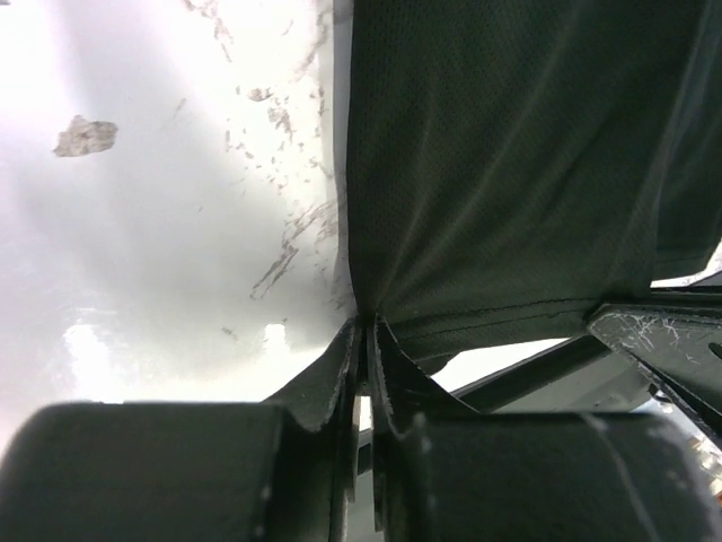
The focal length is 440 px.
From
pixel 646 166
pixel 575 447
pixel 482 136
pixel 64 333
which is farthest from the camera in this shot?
pixel 646 166

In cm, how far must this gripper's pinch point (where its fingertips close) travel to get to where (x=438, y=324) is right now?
3.3

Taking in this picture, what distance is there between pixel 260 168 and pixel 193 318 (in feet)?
0.15

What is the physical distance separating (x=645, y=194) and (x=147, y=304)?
7.04 inches

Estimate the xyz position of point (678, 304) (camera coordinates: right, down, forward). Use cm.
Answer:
(11.3, 1.1, 15.9)

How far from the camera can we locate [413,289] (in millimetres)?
150

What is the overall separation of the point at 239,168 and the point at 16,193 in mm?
43

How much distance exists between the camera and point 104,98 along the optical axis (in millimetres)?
81

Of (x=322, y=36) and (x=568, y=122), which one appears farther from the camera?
(x=568, y=122)

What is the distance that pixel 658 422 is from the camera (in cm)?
3.5

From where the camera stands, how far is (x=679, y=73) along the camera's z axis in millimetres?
151

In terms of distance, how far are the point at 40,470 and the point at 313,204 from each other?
0.301ft

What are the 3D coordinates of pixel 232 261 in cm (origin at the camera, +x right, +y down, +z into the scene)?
(-3.5, -0.3, 11.4)

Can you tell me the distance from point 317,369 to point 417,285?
6.0cm

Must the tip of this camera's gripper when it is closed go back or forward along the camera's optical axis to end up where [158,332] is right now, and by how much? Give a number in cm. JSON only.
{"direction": "back", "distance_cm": 3.4}

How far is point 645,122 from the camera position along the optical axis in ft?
0.51

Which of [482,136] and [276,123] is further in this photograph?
[482,136]

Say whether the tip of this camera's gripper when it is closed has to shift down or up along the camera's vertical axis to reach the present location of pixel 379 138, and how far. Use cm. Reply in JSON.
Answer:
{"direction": "up", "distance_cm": 5.3}

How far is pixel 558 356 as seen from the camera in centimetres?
26.9

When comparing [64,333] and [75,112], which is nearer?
[75,112]

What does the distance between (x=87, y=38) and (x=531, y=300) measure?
0.16 metres

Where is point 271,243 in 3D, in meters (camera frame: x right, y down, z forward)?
(-0.025, -0.008, 0.117)

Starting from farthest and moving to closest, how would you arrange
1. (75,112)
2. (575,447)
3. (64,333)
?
(64,333), (75,112), (575,447)

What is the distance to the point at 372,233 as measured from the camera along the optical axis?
0.424 feet

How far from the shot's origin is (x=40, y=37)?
72 mm

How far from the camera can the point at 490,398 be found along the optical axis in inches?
9.78

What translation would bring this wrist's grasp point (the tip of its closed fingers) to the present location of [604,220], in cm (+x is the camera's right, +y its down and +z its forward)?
(9.3, -3.9, 2.1)
